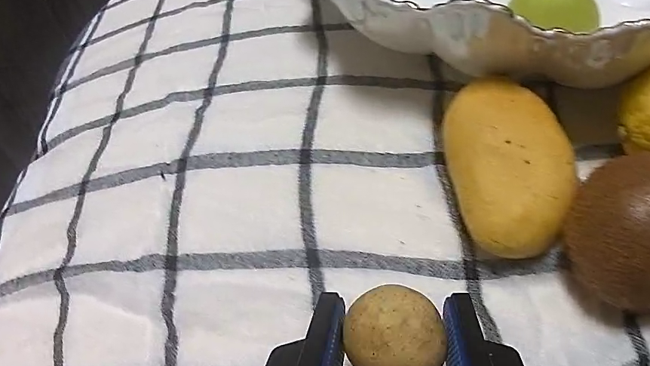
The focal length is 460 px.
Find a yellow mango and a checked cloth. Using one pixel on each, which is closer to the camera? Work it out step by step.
Yellow mango: at (510, 158), depth ~ 16.2 cm
Checked cloth: at (233, 158), depth ~ 20.8 cm
Compare the depths: 16.2 < 20.8
Answer: yellow mango
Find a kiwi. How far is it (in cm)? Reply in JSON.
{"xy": [648, 233], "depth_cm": 12.7}
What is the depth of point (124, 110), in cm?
23.4
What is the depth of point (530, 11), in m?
0.20
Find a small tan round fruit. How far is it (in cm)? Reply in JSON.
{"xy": [392, 324], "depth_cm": 10.3}
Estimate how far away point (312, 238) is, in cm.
18.2
